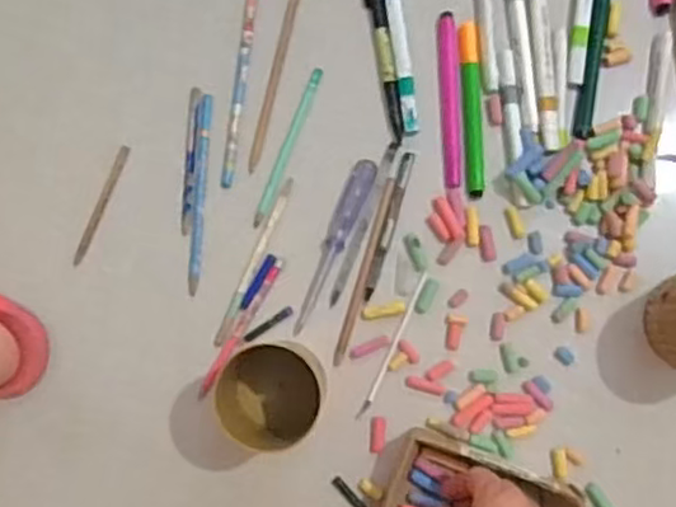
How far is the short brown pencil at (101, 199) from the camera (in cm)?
67.8
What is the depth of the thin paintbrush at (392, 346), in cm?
65.8
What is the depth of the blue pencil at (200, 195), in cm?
67.0
